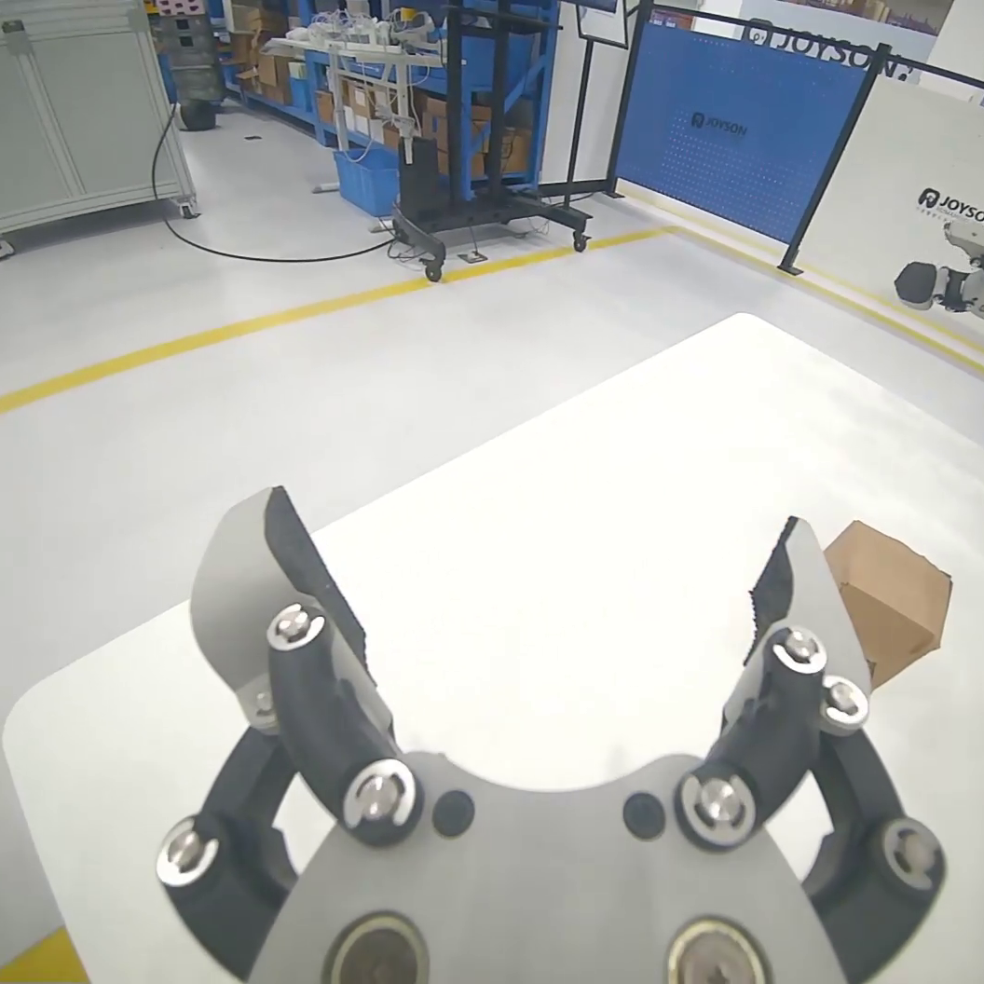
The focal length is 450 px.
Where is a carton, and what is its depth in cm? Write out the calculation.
Position in the image: (891, 586)
Endpoints: (874, 529), (921, 657)
Span in pixels = sqrt((921 - 874)**2 + (657 - 529)**2) = 136 px
Real span ~ 9.7 cm
Distance from the camera = focal length * real span / span in pixels = 450 * 9.7 / 136 = 32.1 cm
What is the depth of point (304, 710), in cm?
6.8
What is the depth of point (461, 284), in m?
2.021
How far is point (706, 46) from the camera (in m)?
2.496
